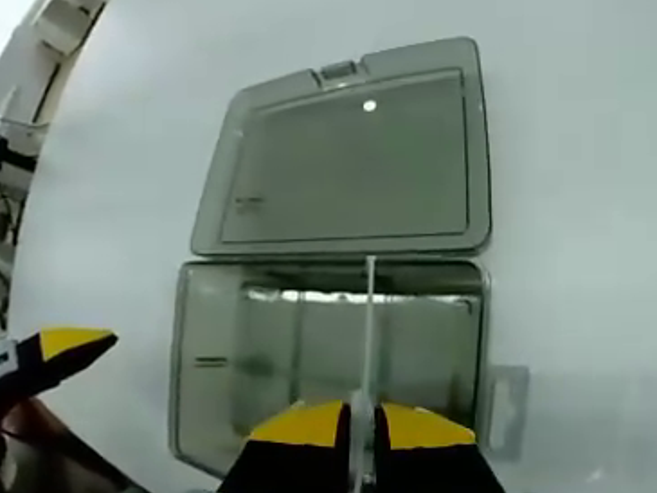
Checking point (x=272, y=342) against point (x=481, y=371), the one with less depth is point (x=481, y=371).
Relative to the camera, point (x=425, y=425) sits at a depth of 3.7 inches.
From the lens, point (x=524, y=261) is about 6.5 inches away.
Seen from the camera, point (x=130, y=243) lies at a depth of 12.8 inches.
